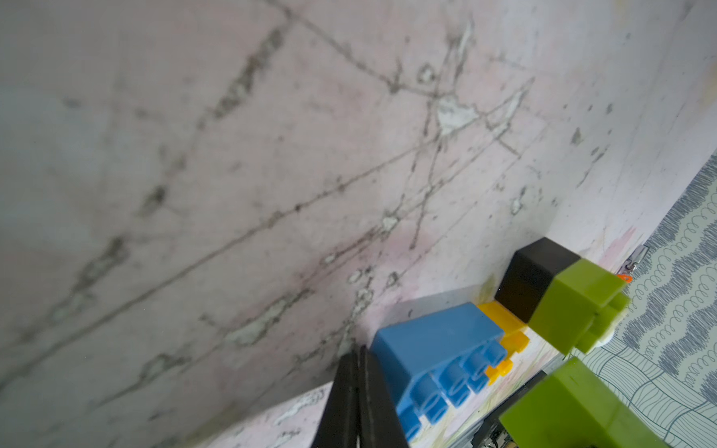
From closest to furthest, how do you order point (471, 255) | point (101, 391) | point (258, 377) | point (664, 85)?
point (101, 391), point (258, 377), point (471, 255), point (664, 85)

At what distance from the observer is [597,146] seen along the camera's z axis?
0.13 metres

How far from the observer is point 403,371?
8.7 cm

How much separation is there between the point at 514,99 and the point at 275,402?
0.364 feet

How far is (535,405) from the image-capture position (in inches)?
4.10

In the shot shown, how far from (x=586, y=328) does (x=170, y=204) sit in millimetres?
156

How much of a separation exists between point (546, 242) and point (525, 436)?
0.09 metres

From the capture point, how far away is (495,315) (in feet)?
0.47

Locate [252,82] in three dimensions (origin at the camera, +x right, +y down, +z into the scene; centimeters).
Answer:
(-1.6, -2.0, 4.1)

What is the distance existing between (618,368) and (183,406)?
31.67 inches

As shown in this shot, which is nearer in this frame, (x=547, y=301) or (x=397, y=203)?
(x=397, y=203)

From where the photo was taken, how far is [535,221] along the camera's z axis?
13.3cm

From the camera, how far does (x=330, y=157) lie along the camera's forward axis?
54 millimetres

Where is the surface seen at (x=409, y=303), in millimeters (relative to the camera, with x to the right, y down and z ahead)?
(19, 28, 101)

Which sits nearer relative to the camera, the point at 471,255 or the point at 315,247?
the point at 315,247

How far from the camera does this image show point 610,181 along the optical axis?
0.17 metres

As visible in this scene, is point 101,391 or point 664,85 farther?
point 664,85

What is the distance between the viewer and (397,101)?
0.06m

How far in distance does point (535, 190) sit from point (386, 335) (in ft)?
0.28

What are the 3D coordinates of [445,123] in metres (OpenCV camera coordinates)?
(0.022, -0.024, 0.067)

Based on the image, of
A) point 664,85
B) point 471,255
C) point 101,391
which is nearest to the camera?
point 101,391

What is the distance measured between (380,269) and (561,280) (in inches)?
3.74

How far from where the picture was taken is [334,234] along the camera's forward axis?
0.07 m
